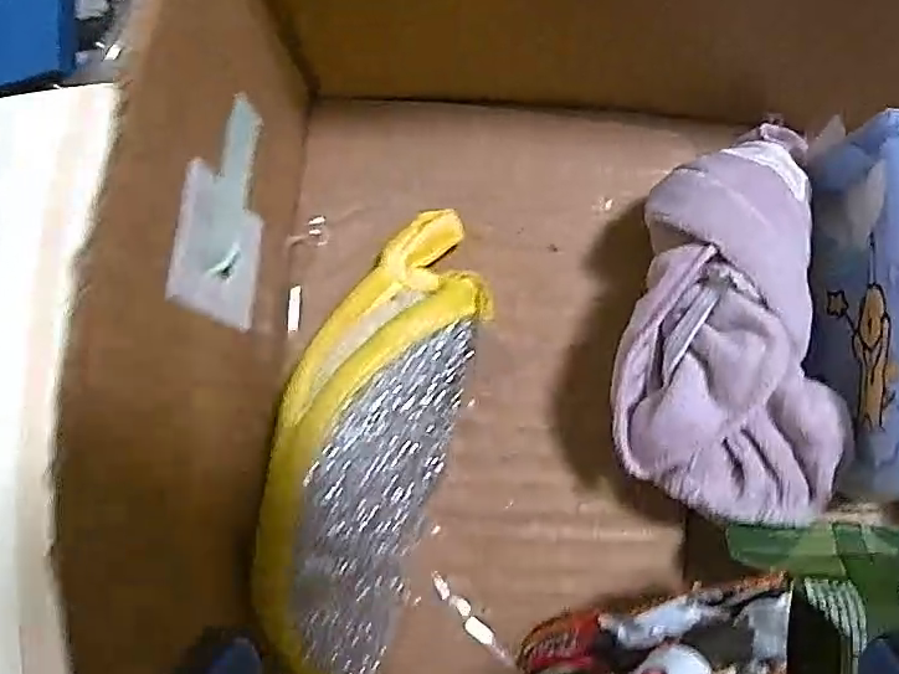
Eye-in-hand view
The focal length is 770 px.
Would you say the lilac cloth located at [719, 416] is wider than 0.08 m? Nope
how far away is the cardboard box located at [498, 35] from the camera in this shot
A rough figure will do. 0.19 m
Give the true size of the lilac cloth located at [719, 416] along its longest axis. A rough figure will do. 0.09 m
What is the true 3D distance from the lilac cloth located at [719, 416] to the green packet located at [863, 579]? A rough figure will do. 0.06 m
